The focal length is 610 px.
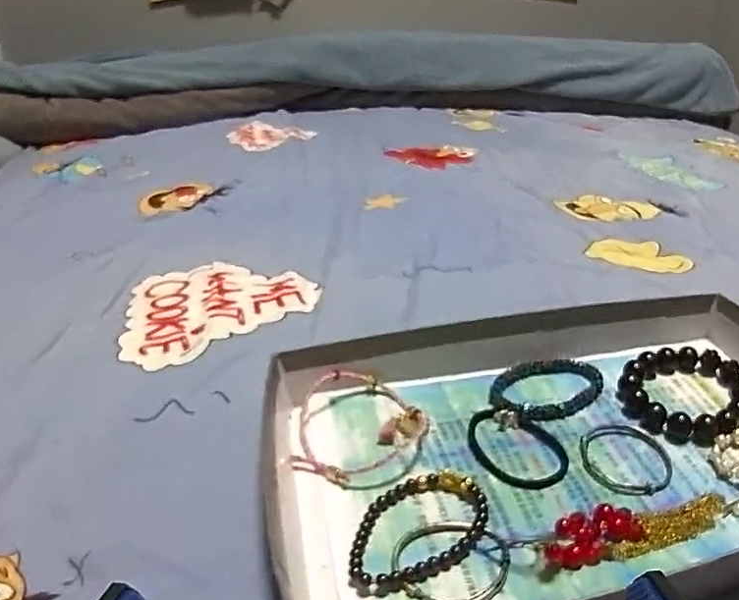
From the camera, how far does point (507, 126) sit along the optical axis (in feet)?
3.349

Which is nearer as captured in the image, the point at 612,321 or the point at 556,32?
the point at 612,321

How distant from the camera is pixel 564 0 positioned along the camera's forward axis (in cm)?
218.0

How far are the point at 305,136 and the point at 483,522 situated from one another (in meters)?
0.814

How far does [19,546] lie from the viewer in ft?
0.800

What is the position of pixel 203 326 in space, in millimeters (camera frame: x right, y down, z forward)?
(-117, 16, 418)

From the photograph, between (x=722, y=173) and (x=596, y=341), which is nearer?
(x=596, y=341)

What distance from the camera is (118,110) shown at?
108.7 cm

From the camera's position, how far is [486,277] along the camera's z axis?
1.540ft

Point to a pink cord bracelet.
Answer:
(360, 429)

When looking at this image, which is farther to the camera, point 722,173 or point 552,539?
point 722,173

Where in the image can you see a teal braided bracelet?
(541, 390)

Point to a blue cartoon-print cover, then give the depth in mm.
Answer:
[94,409], 335 mm

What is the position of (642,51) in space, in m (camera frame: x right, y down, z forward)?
(0.596, -0.590, 1.195)

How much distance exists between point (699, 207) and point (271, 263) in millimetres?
503

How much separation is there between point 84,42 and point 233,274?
210.6 centimetres

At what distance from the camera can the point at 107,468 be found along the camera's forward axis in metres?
0.291

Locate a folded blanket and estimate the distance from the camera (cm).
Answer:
(389, 76), 117.4 cm

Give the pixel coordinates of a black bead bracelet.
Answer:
(689, 395)

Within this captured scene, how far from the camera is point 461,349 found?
0.346m

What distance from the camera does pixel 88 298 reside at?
0.474 metres

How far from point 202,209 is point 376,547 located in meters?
0.508
